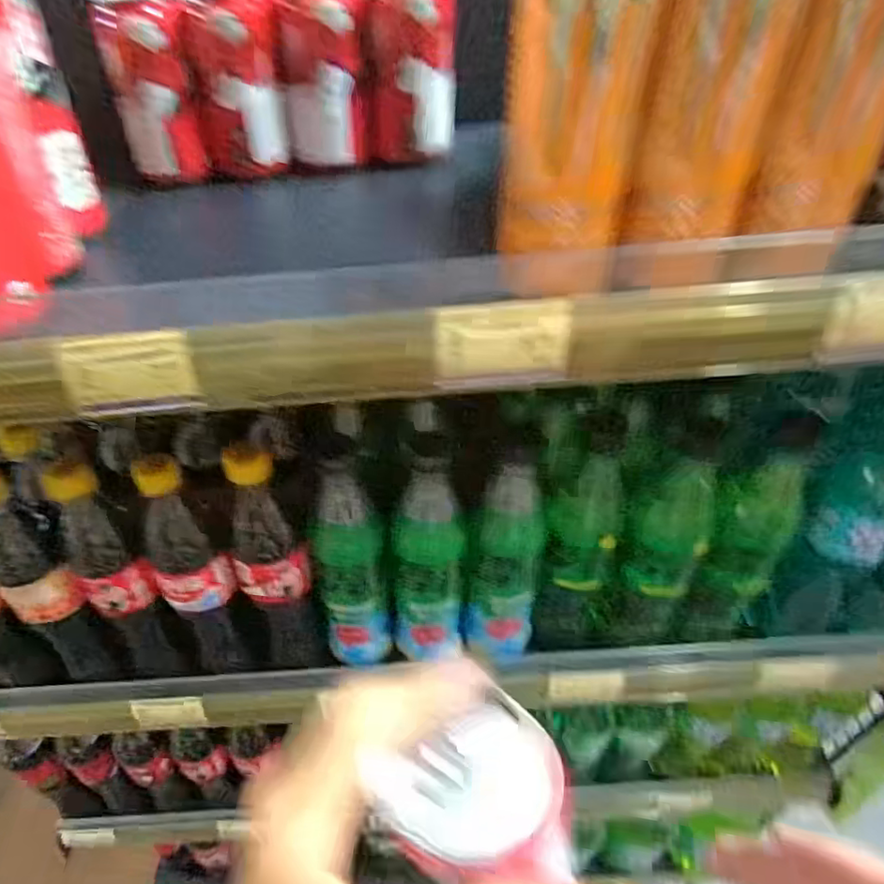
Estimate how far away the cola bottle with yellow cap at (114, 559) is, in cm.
48.9
